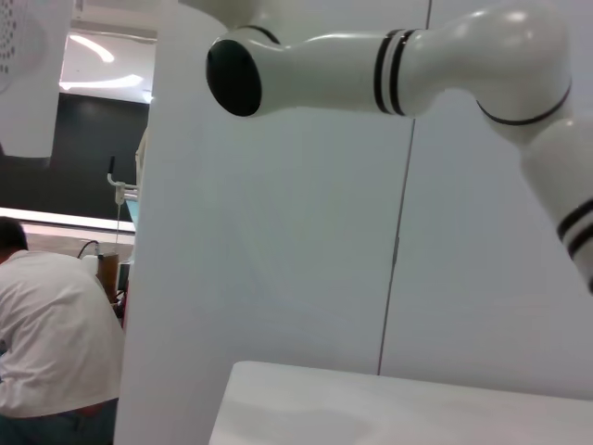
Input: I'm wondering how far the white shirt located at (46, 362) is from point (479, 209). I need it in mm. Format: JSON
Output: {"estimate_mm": 1278}
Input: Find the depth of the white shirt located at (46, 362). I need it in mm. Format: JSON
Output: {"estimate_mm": 1554}
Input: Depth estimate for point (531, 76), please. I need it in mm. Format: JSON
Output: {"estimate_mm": 393}
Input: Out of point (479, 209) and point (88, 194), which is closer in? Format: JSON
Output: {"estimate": "point (479, 209)"}
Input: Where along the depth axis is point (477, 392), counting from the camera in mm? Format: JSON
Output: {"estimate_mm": 779}
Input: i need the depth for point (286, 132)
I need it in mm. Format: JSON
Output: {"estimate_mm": 792}
